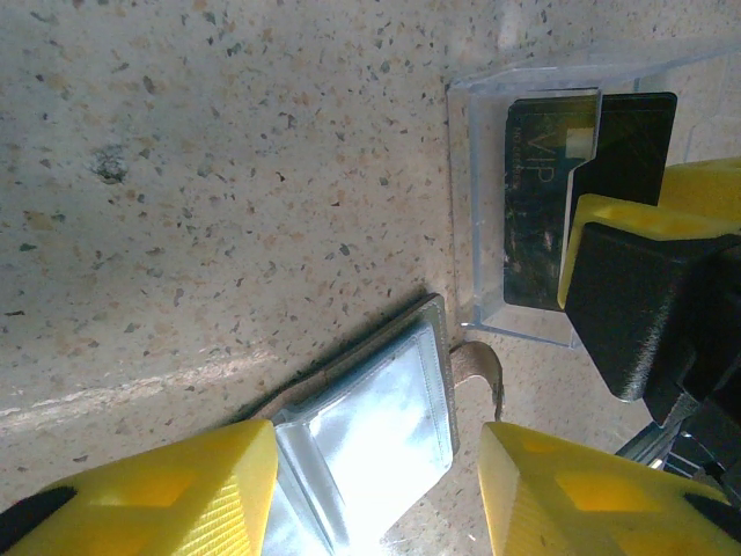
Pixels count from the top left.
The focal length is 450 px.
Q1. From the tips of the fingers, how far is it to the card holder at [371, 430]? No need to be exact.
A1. Roughly 8 centimetres.

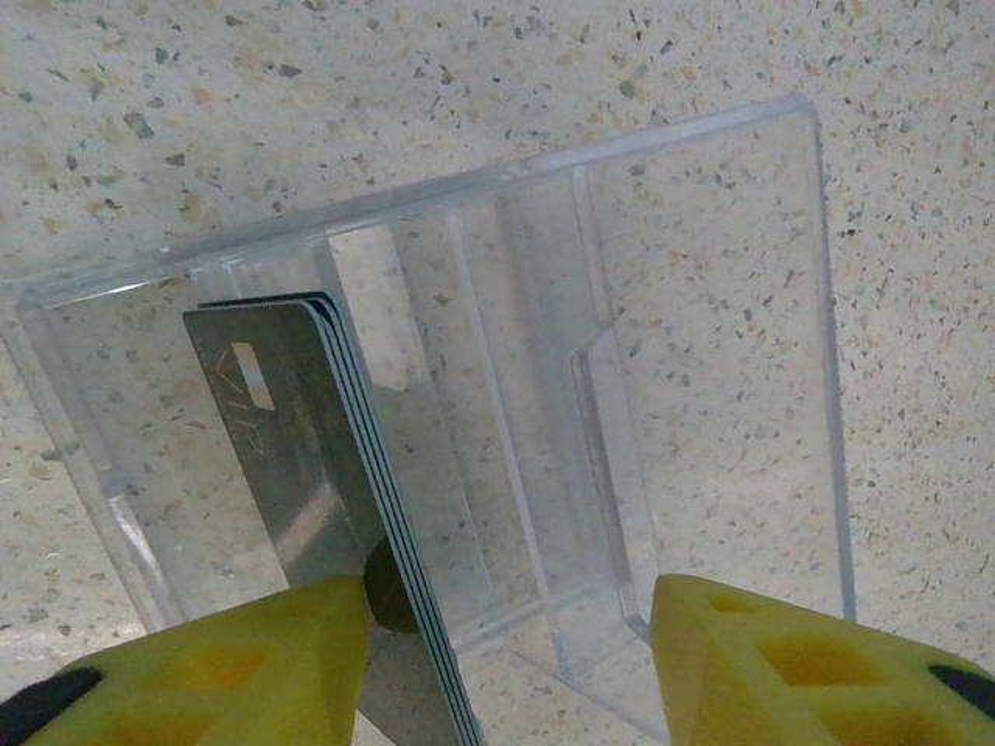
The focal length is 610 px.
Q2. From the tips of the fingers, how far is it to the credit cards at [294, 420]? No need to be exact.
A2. Roughly 4 centimetres.

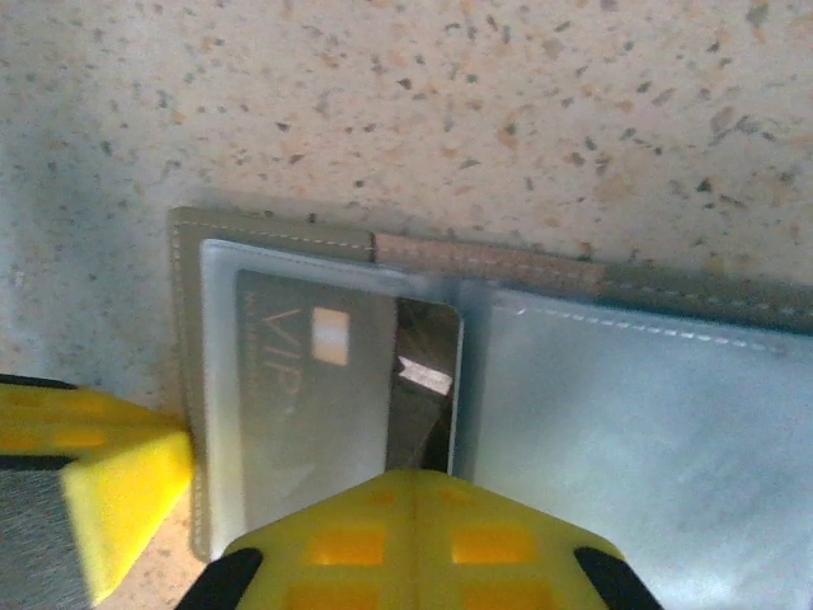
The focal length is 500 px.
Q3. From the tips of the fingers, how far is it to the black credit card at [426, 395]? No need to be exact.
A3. Roughly 2 centimetres.

